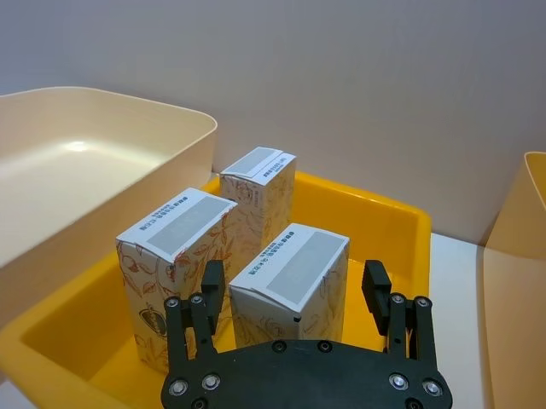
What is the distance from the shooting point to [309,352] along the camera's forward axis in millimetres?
119

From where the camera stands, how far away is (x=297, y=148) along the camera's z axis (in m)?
0.405

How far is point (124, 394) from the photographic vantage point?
7.66 inches

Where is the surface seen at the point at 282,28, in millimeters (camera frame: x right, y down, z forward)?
(9, -183, 346)

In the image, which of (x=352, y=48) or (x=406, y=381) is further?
(x=352, y=48)

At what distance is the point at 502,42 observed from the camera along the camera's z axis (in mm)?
291

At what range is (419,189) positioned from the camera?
1.237ft

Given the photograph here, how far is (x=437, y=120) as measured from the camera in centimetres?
33.8

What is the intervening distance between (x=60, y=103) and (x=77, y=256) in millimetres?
318

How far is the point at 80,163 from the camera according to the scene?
16.87 inches

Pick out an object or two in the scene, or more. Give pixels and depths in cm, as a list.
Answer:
- yellow tray (397, 229): 29.0 cm

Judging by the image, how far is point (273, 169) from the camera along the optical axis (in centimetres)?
23.8

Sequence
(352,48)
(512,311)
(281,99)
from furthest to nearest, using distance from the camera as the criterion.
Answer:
(281,99) → (352,48) → (512,311)

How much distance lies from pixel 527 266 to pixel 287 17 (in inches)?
11.93

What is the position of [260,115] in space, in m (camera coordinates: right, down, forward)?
(-0.016, -0.106, 0.400)

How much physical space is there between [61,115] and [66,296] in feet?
1.210

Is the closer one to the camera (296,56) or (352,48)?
(352,48)

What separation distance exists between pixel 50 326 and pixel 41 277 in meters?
0.047
